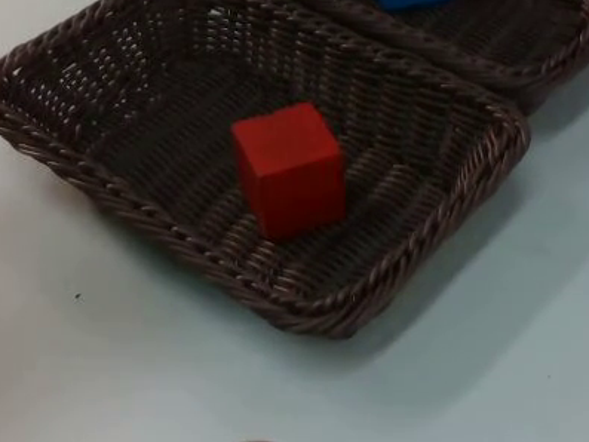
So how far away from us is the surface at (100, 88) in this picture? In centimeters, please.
59.5
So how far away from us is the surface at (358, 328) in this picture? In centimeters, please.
43.2
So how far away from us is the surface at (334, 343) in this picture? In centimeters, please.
47.0
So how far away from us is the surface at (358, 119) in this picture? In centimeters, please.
56.5
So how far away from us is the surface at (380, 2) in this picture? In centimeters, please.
65.1
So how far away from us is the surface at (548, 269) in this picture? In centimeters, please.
49.7
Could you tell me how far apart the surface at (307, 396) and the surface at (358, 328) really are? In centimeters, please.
4.7
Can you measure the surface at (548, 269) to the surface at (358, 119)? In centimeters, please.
15.1
